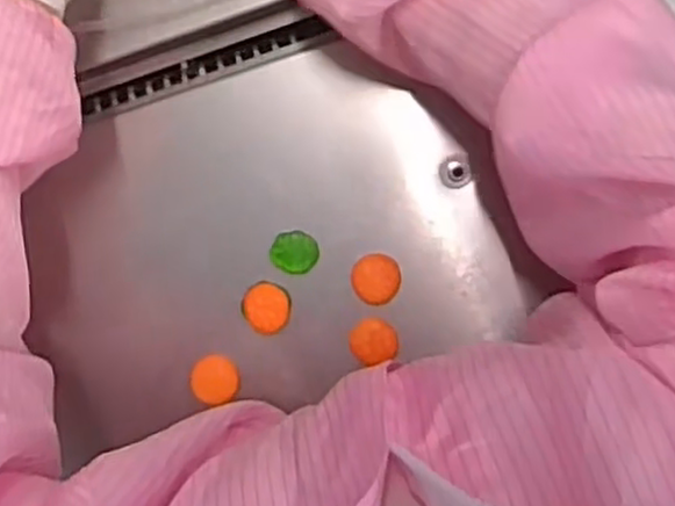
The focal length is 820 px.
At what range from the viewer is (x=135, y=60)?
48.6 centimetres

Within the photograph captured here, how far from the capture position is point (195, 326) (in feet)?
1.698

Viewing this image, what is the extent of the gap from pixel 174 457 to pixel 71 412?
17.3cm

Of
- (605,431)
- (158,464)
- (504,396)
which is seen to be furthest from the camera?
(158,464)

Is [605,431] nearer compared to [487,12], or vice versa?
[605,431]

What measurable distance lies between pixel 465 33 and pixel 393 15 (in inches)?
1.57

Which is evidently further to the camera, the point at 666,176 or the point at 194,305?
the point at 194,305

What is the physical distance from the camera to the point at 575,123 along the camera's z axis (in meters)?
0.357

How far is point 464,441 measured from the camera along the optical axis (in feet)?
1.031

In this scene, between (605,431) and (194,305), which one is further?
(194,305)

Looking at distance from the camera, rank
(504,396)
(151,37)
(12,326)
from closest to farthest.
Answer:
(504,396), (12,326), (151,37)

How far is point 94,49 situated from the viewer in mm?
490

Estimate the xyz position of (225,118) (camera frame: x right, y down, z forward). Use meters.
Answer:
(-0.069, -0.083, 0.496)

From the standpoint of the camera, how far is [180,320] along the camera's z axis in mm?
518

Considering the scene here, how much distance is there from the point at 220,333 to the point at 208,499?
0.196 m

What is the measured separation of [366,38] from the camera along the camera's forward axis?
0.417m

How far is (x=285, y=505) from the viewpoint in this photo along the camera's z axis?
0.312 metres

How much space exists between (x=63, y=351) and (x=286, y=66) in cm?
22.6

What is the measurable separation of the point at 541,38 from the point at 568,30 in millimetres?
13

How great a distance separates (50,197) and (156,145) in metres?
0.073

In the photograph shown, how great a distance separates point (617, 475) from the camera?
0.269m

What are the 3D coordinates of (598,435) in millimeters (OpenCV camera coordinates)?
(83, 57, 279)

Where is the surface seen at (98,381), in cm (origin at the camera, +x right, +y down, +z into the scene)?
(-14.9, 7.9, 51.5)
